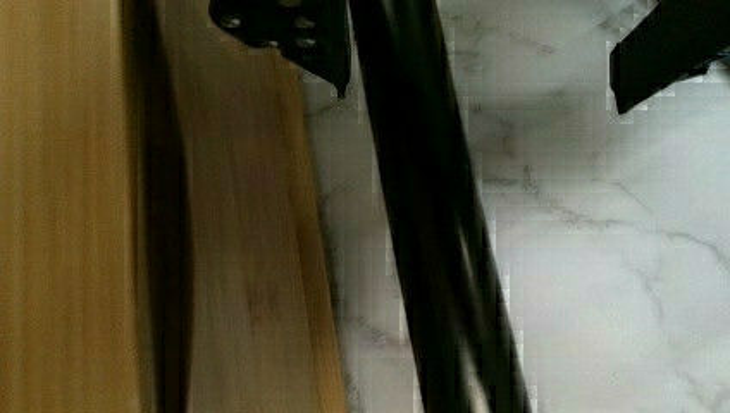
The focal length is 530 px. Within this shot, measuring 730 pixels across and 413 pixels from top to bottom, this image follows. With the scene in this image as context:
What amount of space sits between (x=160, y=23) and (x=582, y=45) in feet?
0.54

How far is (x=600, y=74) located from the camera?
209 mm

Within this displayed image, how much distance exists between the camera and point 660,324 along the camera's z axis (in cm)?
18.7

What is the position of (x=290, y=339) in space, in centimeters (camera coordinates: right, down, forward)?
(-2.4, 4.1, 15.7)

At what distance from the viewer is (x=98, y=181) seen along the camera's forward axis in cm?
8.6

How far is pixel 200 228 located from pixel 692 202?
17.3cm

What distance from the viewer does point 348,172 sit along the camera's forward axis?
21.8 centimetres

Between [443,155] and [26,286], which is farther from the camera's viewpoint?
[443,155]

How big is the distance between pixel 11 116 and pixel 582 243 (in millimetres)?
178

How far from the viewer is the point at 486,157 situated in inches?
8.26

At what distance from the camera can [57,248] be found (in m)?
0.08

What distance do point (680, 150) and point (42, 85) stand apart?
0.20m

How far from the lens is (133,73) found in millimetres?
98

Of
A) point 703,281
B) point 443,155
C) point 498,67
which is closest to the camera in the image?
point 443,155

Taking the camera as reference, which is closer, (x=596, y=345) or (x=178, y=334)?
(x=178, y=334)

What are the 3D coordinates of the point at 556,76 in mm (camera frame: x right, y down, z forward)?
(73, -49, 212)

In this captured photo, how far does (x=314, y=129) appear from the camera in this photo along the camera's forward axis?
0.22 meters

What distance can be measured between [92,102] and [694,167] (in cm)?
19.7

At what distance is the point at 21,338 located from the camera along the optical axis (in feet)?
0.26

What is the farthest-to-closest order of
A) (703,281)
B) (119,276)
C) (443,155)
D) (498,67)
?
(498,67), (703,281), (443,155), (119,276)

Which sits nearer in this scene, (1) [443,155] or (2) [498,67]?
(1) [443,155]

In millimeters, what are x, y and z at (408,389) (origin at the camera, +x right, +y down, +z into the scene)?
(13, 70, 197)
